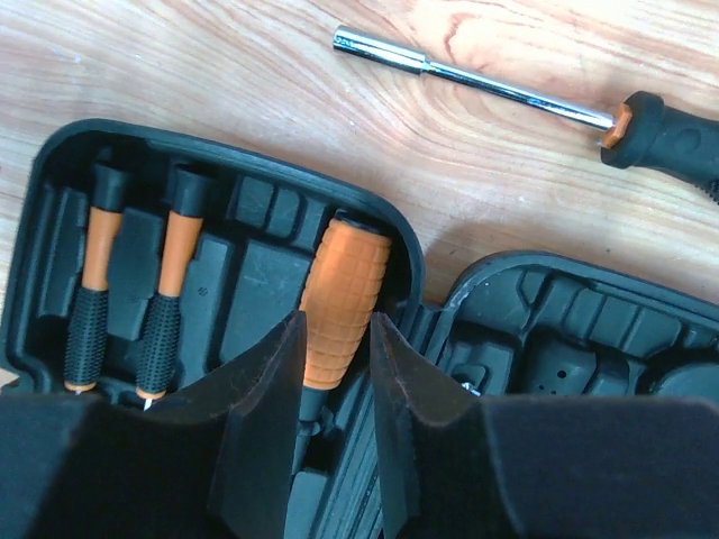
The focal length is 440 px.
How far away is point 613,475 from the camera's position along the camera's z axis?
30 mm

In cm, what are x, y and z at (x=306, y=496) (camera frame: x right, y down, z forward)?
(-2.1, 9.5, 18.0)

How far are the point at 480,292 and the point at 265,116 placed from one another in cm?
10.8

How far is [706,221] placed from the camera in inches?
6.44

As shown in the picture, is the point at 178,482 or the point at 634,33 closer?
the point at 178,482

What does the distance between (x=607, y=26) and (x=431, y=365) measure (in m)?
0.139

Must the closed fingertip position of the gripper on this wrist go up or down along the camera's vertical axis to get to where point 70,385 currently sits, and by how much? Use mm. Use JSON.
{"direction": "down", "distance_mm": 29}

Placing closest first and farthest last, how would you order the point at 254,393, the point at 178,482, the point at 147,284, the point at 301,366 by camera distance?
the point at 178,482 → the point at 254,393 → the point at 301,366 → the point at 147,284

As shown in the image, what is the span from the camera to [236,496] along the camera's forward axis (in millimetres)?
68

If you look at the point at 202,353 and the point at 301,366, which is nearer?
the point at 301,366

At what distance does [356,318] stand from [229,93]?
0.100 meters

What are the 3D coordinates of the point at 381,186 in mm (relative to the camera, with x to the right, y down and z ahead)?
(10, -31, 172)

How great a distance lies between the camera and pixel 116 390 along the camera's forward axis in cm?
18.3

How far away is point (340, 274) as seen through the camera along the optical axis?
0.481ft

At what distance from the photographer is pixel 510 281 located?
17.0 centimetres

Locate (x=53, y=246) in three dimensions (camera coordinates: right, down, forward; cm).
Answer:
(-11.4, -0.8, 16.3)

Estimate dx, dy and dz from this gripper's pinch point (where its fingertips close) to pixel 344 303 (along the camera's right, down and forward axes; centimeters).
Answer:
(0.2, -0.7, 0.0)

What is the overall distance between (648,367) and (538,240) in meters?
0.065

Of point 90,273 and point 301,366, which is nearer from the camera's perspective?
point 301,366

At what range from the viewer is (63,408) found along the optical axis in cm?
3.4

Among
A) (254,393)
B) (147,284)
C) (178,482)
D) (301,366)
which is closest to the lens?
(178,482)

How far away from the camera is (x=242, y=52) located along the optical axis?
0.541ft

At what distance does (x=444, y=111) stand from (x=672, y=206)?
93mm

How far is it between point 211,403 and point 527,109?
147mm

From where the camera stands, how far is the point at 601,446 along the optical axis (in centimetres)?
3.2

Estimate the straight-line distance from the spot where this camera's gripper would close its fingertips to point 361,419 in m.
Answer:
0.041

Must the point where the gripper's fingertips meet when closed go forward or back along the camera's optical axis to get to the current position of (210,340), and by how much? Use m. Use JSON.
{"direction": "forward", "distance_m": 0.019}
